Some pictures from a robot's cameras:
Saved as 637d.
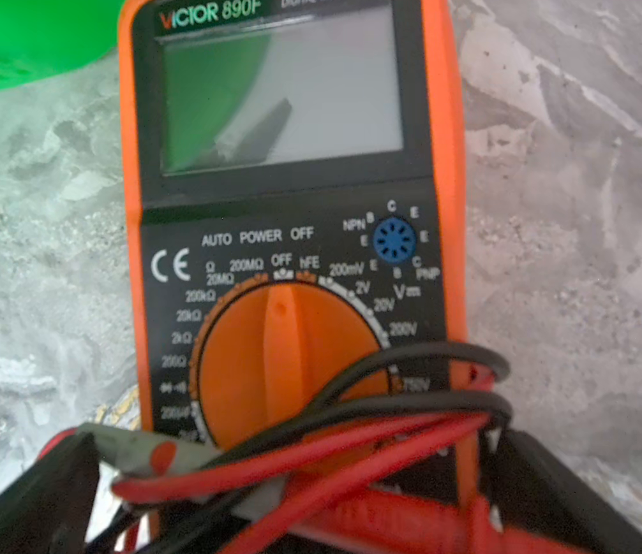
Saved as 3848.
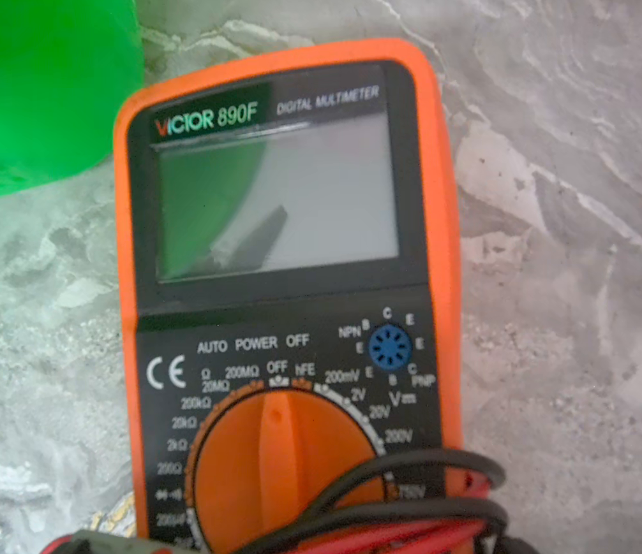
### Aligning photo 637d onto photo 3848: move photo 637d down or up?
down

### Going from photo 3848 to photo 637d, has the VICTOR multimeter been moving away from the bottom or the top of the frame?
the bottom

